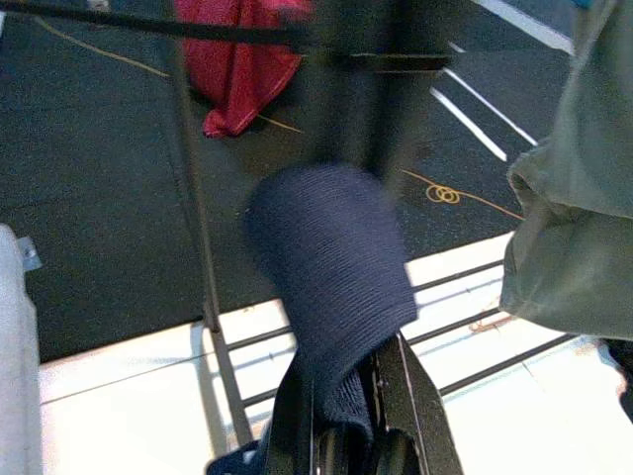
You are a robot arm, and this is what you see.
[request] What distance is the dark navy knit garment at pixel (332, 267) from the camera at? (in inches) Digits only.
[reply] 2.9
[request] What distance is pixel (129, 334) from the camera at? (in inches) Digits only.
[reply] 33.8
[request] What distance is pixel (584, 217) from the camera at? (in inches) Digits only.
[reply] 12.9
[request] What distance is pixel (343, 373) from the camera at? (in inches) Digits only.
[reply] 2.8
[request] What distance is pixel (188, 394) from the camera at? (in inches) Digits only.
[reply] 31.7
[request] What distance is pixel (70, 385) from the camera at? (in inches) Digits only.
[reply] 30.7
